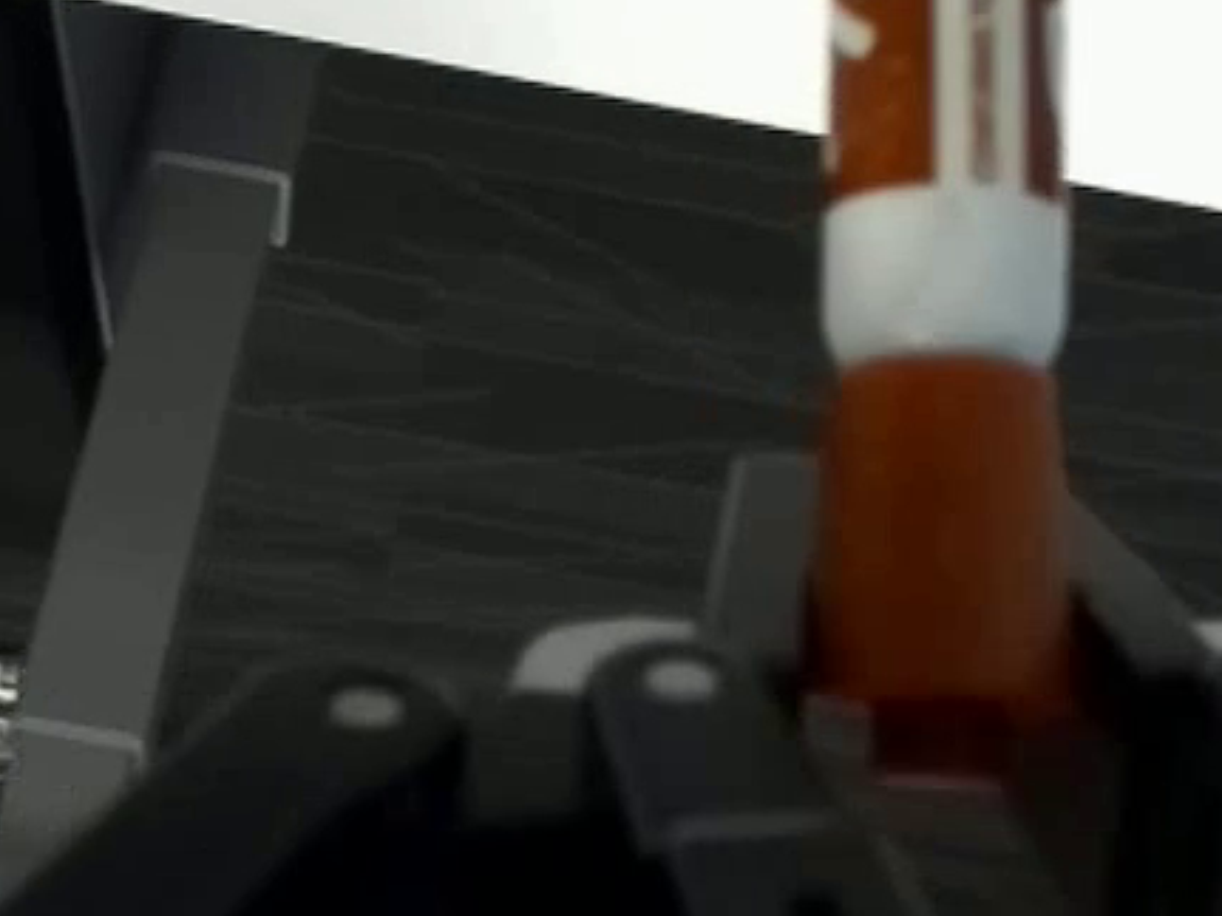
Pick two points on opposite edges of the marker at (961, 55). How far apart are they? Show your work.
Actual span ~ 1.7 cm
Opposite edges: (828, 54), (1061, 57)
Apparent span = sqrt((1061 - 828)**2 + (57 - 54)**2) = 233 px
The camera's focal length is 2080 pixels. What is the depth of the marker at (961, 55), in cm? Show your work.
Distance from the camera = focal length * actual span / apparent span = 2080 * 1.7 / 233 = 15.2 cm
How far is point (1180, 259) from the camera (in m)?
1.80
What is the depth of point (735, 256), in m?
1.93
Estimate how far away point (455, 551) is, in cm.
266.3
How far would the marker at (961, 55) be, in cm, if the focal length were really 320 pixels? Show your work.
Distance from the camera = focal length * actual span / apparent span = 320 * 1.7 / 233 = 2.3 cm
